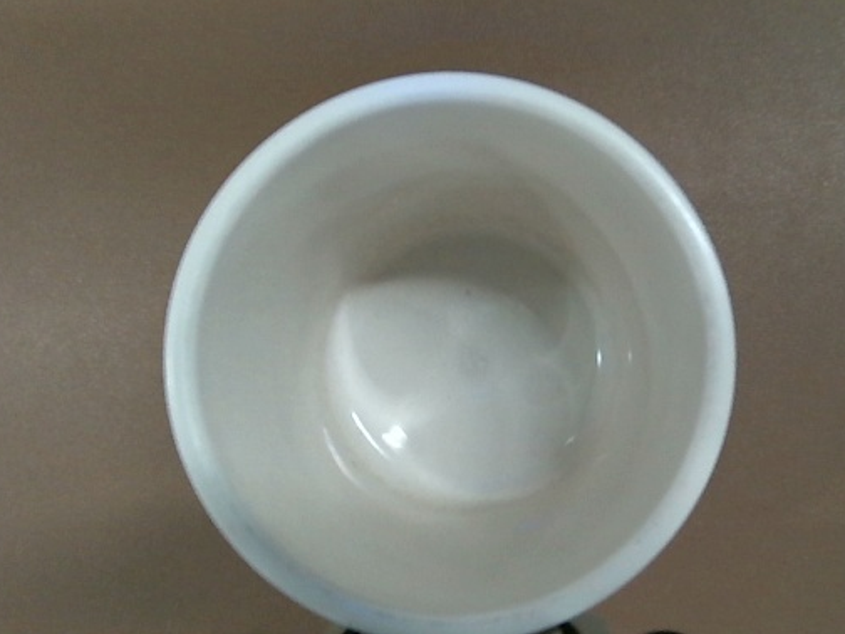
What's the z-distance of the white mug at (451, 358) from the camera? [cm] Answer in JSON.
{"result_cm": 17.5}

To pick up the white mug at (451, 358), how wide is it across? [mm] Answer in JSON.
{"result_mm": 97}

